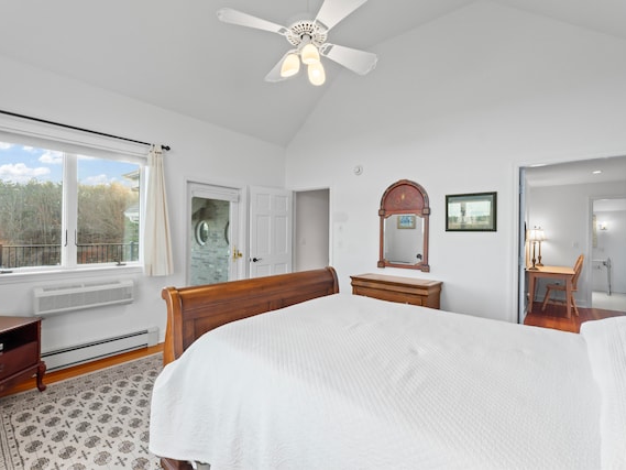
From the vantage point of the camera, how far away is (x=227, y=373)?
132 cm

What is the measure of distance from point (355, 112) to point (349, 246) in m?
1.82

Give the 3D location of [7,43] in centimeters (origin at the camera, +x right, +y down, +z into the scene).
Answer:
(-245, -153, 251)

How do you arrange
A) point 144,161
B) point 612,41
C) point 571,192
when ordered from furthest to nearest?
point 571,192, point 144,161, point 612,41

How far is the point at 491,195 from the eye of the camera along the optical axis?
3343 millimetres

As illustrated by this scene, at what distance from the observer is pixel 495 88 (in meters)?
3.30

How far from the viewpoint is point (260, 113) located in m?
4.37

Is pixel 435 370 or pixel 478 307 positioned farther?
pixel 478 307

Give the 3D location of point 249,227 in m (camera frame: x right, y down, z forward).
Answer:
(-0.92, -0.11, 4.57)

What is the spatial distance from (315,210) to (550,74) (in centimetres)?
371

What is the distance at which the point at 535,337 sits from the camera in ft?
5.28

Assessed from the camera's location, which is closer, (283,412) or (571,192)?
(283,412)

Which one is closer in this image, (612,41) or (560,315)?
(612,41)

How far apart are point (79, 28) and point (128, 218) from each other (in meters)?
1.79

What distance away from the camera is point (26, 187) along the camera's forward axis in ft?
9.36

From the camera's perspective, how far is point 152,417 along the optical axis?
1.45 m

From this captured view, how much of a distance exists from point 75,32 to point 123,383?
2947mm

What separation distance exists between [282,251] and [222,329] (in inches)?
134

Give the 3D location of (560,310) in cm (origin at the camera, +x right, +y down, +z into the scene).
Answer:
(404, 124, 533)

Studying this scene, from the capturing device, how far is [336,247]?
4556mm

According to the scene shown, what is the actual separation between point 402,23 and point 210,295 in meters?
3.72

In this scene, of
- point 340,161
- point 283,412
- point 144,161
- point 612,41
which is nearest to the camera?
point 283,412

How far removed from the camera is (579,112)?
2.90 m
